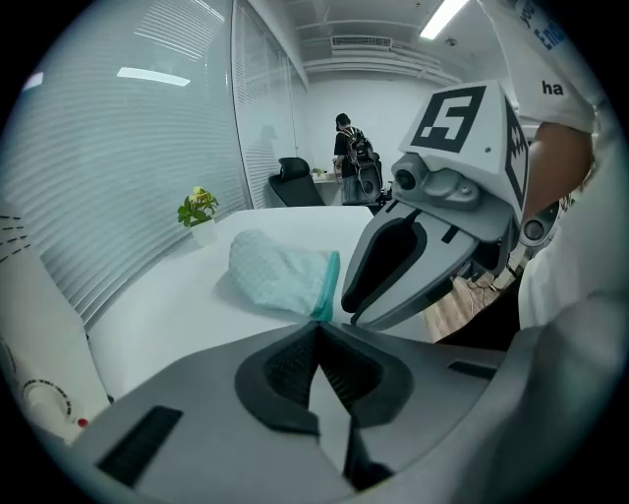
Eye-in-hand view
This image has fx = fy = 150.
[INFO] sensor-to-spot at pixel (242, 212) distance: 589 millimeters
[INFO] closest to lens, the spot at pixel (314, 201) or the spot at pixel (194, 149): The spot at pixel (194, 149)
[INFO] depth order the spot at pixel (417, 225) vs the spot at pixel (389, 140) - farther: The spot at pixel (389, 140)
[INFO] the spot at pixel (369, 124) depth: 1921 millimeters
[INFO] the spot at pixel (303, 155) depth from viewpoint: 1652 millimeters
